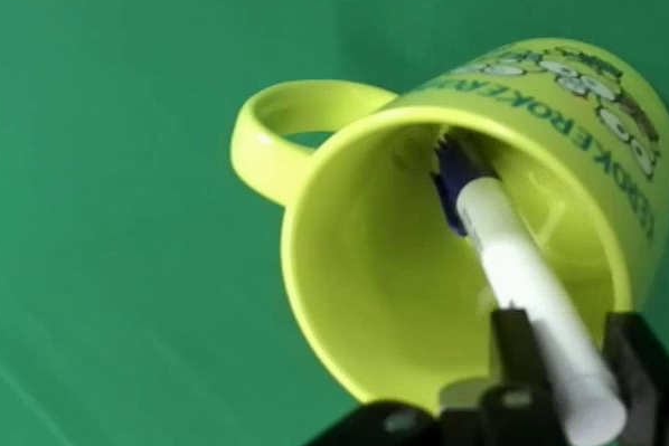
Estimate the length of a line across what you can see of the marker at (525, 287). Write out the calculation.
True span ≈ 1.4 cm
Edge pixels: (498, 303), (553, 273)
Span in the image = sqrt((553 - 498)^2 + (303 - 273)^2) = 63 px
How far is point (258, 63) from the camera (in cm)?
29.7
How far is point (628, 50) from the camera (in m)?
0.245
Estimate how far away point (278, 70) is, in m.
0.295
